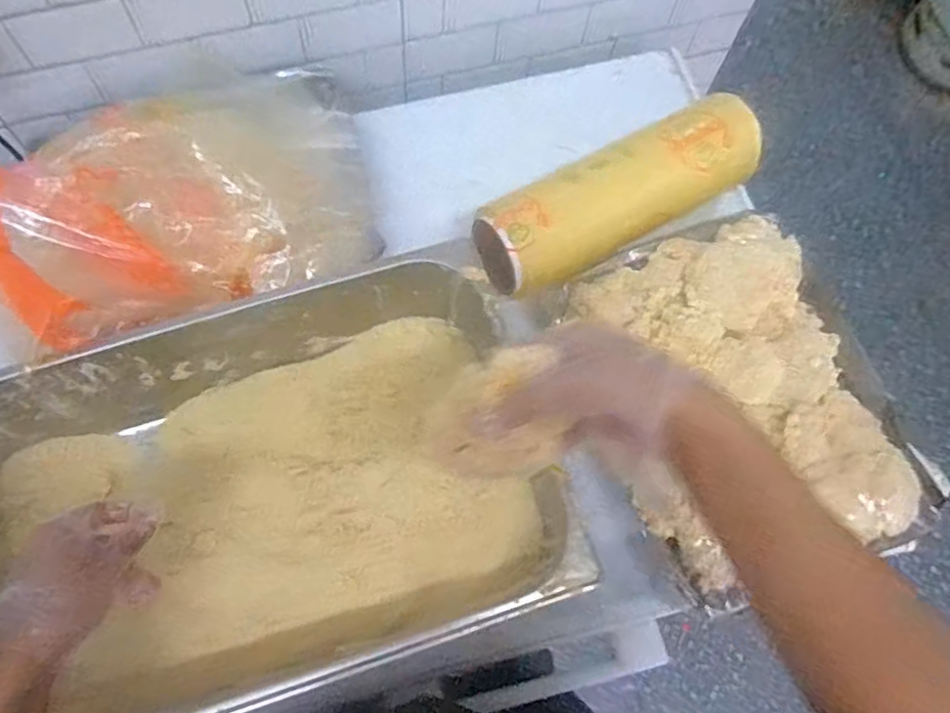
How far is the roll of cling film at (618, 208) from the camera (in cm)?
64.2
